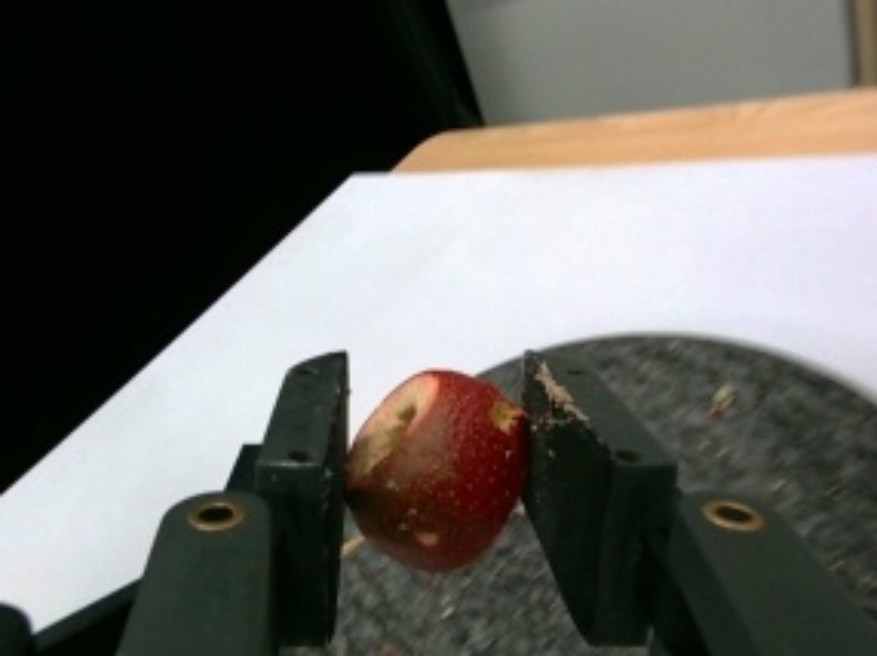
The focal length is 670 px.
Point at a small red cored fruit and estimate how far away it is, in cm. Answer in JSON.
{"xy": [436, 467], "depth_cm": 8.7}
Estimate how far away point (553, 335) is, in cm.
31.6
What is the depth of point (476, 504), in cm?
8.7
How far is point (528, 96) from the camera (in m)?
1.368
